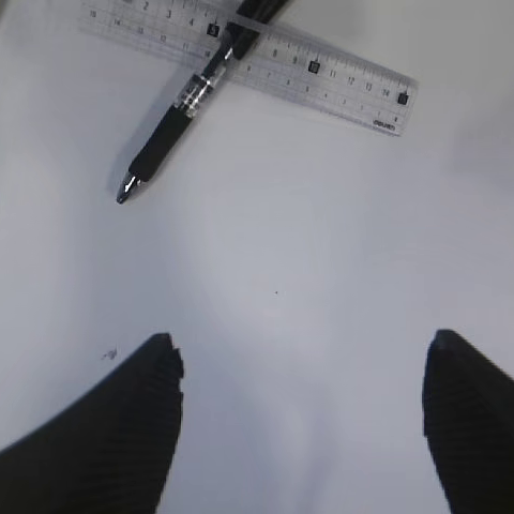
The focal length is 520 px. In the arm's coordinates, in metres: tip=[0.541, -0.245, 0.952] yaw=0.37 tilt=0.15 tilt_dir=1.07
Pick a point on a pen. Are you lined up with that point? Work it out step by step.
Pen: pixel (181, 103)
Spot straight below the gripper: (257, 187)
Error right in the image ≈ -0.035 m
Error up in the image ≈ 0.043 m
Image right, in the arm's axes = (cos(yaw), sin(yaw)) = (cos(0.37), sin(0.37)) = (0.932, 0.362)
Image up, in the arm's axes = (-sin(yaw), cos(yaw)) = (-0.362, 0.932)
Move = error right × image right + error up × image up = -0.035 × (0.932, 0.362) + 0.043 × (-0.362, 0.932) = (-0.048, 0.027) m
Target = tip + move = (0.541, -0.245) + (-0.048, 0.027) = (0.493, -0.218) m
Length of the move = √((-0.048)² + 0.027²) = 0.055 m
Lined up (within 0.02 m)? 0.055 ≥ 0.02, so no
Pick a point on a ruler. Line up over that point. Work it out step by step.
Ruler: pixel (250, 58)
Spot straight below the gripper: (257, 187)
Error right in the image ≈ -0.001 m
Error up in the image ≈ 0.063 m
Image right, in the arm's axes = (cos(yaw), sin(yaw)) = (cos(0.37), sin(0.37)) = (0.932, 0.362)
Image up, in the arm's axes = (-sin(yaw), cos(yaw)) = (-0.362, 0.932)
Move = error right × image right + error up × image up = -0.001 × (0.932, 0.362) + 0.063 × (-0.362, 0.932) = (-0.024, 0.058) m
Target = tip + move = (0.541, -0.245) + (-0.024, 0.058) = (0.517, -0.187) m
Length of the move = √((-0.024)² + 0.058²) = 0.063 m
Lined up already (within 0.02 m)? 0.063 ≥ 0.02, so no
